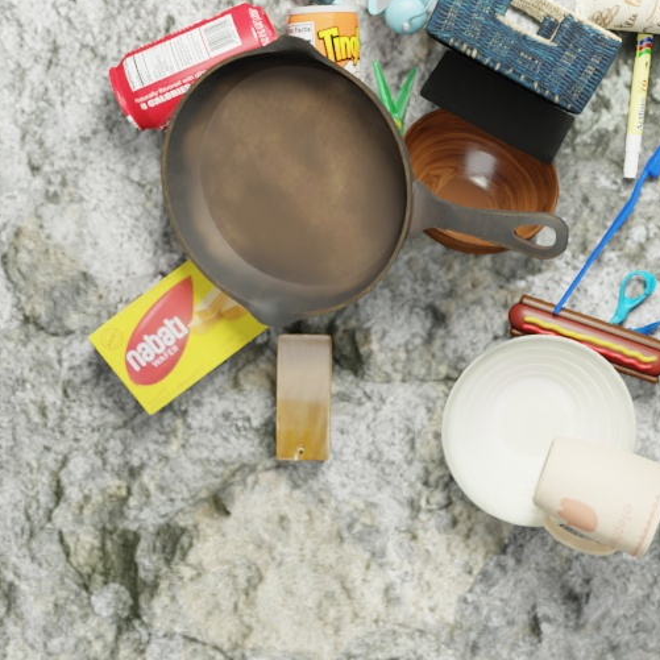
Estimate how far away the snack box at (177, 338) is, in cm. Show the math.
Edges: (120, 381), (230, 297)
True size parallel to the image plane ≈ 12.5 cm
Size in pixels = √((230 - 120)² + (381 - 297)²) = 138 px
Focal length ≈ 1210 px
Distance = focal length · true size / size in pixels = 1210 · 12.5 / 138 = 109.6 cm
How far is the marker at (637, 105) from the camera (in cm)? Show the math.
Edges: (645, 33), (629, 179)
True size parallel to the image plane ≈ 13.5 cm
Size in pixels = √((645 - 629)² + (179 - 33)²) = 147 px
Distance = focal length · true size / size in pixels = 1210 · 13.5 / 147 = 111.1 cm
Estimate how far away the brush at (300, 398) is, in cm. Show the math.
Edges: (304, 333), (304, 461)
True size parallel to the image plane ≈ 11.7 cm
Size in pixels = 461 - 333 = 128 px
Distance = focal length · true size / size in pixels = 1210 · 11.7 / 128 = 110.6 cm
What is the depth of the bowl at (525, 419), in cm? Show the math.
Edges: (458, 486), (609, 362)
True size parallel to the image plane ≈ 18.0 cm
Size in pixels = √((609 - 458)² + (486 - 362)²) = 195 px
Distance = focal length · true size / size in pixels = 1210 · 18.0 / 195 = 111.7 cm
